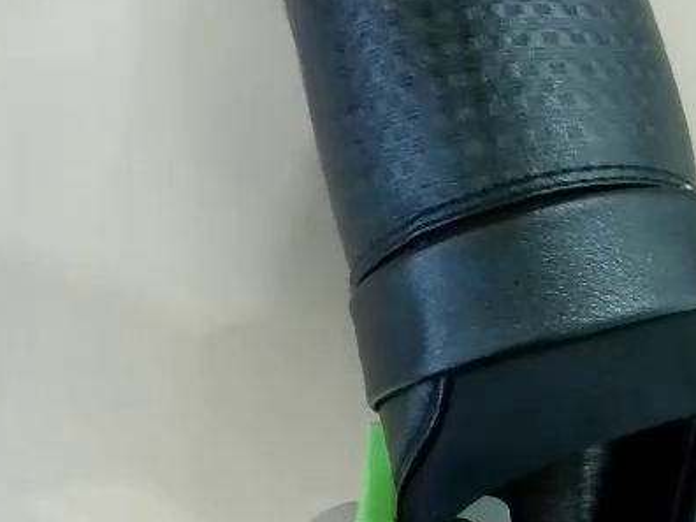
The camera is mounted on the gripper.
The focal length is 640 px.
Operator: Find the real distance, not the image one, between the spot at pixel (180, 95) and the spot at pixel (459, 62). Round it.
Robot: 4 inches
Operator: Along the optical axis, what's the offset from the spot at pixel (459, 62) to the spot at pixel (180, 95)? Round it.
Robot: 3 inches
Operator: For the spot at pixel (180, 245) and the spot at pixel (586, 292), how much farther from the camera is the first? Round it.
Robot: 4 inches
